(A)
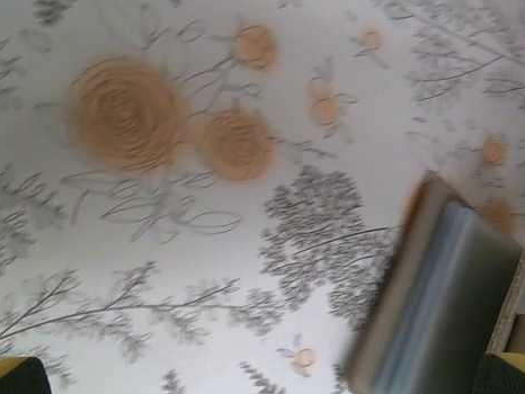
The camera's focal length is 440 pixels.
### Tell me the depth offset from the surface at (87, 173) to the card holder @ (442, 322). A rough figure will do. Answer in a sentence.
The offset in depth of the card holder @ (442, 322) relative to the surface at (87, 173) is 43 mm.

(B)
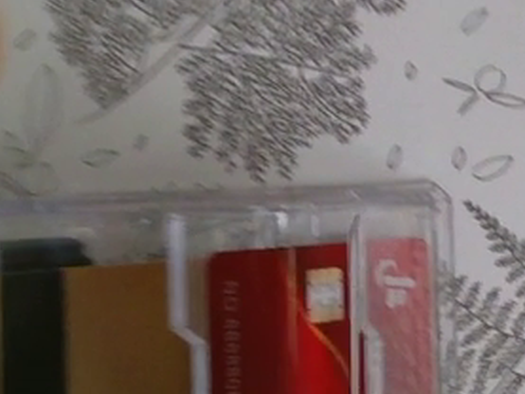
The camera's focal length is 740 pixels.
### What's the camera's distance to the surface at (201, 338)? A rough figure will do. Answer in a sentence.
The surface at (201, 338) appears at a camera distance of 132 mm.

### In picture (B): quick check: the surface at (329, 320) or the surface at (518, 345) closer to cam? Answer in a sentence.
The surface at (329, 320) and the surface at (518, 345) differ in depth, and the closer of them is the surface at (329, 320).

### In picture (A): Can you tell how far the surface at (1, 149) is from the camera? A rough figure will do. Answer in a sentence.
The depth of the surface at (1, 149) is 135 mm.

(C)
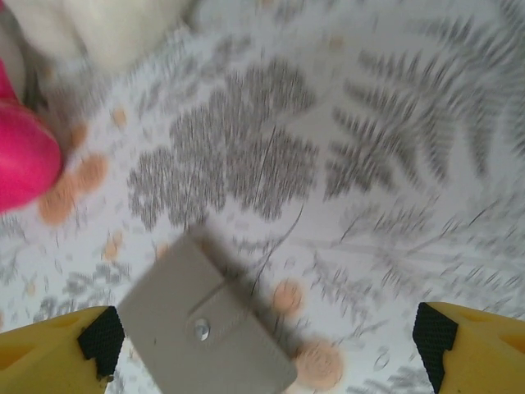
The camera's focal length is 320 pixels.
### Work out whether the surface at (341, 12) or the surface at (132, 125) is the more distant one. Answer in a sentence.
Of the surface at (341, 12) and the surface at (132, 125), the camera is farther from the surface at (132, 125).

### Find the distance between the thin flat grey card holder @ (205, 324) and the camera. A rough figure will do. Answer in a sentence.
The range from the camera to the thin flat grey card holder @ (205, 324) is 184 mm.

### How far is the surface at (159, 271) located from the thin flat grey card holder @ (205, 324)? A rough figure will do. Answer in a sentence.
The actual distance between the surface at (159, 271) and the thin flat grey card holder @ (205, 324) is close to 47 mm.

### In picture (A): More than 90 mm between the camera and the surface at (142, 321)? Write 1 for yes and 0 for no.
1

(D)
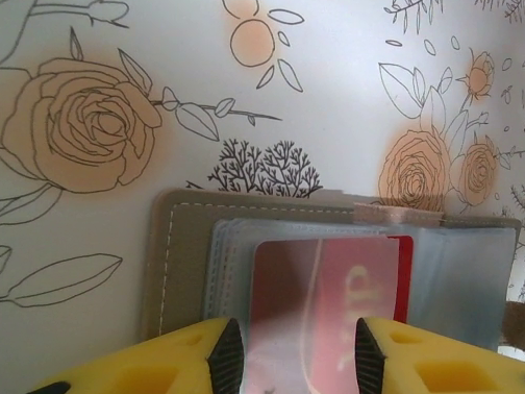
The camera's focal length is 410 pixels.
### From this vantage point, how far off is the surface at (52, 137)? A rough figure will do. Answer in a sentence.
By my estimate, the surface at (52, 137) is 79 mm from the camera.

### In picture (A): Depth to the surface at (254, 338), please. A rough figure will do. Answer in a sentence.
The image puts the surface at (254, 338) at a depth of 168 mm.

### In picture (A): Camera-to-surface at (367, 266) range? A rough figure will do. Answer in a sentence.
The depth of the surface at (367, 266) is 193 mm.

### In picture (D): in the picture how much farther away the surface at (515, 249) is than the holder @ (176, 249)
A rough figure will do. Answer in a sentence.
The surface at (515, 249) is farther from the camera than the holder @ (176, 249) by 96 mm.

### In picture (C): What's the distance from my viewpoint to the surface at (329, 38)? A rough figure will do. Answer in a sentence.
The z-distance from the camera to the surface at (329, 38) is 203 mm.

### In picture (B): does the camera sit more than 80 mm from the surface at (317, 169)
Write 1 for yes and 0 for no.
1

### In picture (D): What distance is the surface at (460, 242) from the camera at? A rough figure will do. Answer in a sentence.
The camera's distance to the surface at (460, 242) comes out to 149 mm.

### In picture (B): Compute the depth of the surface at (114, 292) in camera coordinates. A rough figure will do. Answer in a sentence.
By my estimate, the surface at (114, 292) is 133 mm from the camera.

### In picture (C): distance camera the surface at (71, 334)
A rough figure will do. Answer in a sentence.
The distance between the lens and the surface at (71, 334) is 72 mm.

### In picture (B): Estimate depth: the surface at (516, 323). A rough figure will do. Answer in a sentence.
The camera depth at the surface at (516, 323) is 171 mm.

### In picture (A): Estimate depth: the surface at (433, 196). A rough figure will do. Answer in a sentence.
The camera depth at the surface at (433, 196) is 211 mm.

